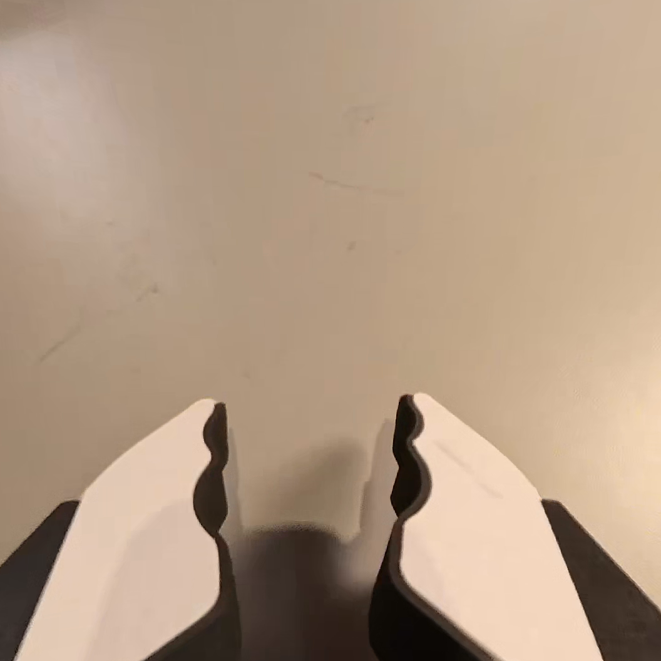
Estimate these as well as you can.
### Work out how far point (x=44, y=416) is from the camera's viewpoint.
173 mm.

### How far away does point (x=337, y=298) sit from the point where this was shot?
188 mm.

### From where the camera is, is point (x=581, y=529) the more distant one compared to point (x=346, y=71)?
No.

### What's the range from the camera to point (x=131, y=611)?
64 mm.

### Estimate how far from the lens point (x=257, y=91) is.
242 mm.

